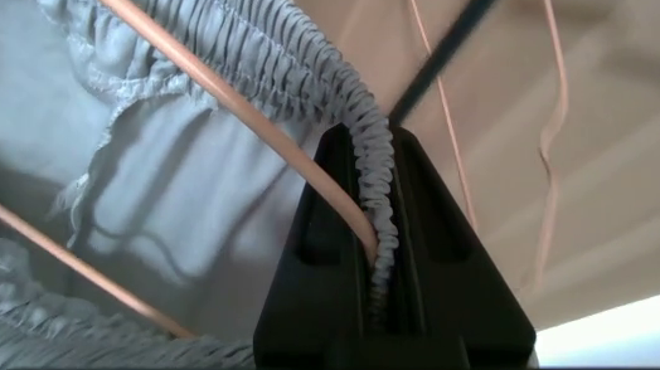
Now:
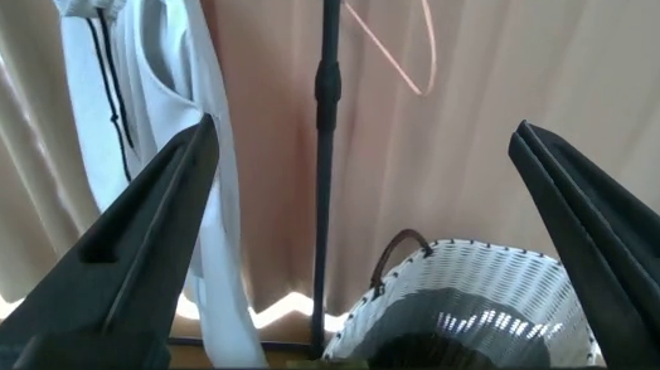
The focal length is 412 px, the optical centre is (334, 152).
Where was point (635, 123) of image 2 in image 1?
[619, 221]
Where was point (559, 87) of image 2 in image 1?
[573, 166]
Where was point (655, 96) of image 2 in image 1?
[650, 208]
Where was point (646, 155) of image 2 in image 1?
[612, 246]
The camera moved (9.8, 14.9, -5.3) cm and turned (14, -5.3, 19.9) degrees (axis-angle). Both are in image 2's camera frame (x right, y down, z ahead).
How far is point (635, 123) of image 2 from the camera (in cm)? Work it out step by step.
Match in image 1: (619, 221)
Lens distortion: small
Without the rotation = (619, 221) rotated by (-14, 5.3, -19.9) degrees = (719, 214)
Parallax in y = 214 - 123 = 91 px
Pixels from centre = 214 - 152 = 62 px
Depth = (focal length · move down - pixels from centre · move ahead) / parallax = (412 · 14.9 - 62 · (-5.3)) / 91 = (6138.8 - (-328.6)) / 91 = 6467.4 / 91 = 71.1 cm
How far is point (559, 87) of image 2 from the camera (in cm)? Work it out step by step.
Match in image 1: (573, 166)
Lens distortion: small
Without the rotation = (573, 166) rotated by (-14, 5.3, -19.9) degrees = (638, 174)
Parallax in y = 174 - 87 = 87 px
Pixels from centre = 174 - 152 = 22 px
Depth = (focal length · move down - pixels from centre · move ahead) / parallax = (412 · 14.9 - 22 · (-5.3)) / 87 = (6138.8 - (-116.6)) / 87 = 6255.4 / 87 = 71.9 cm
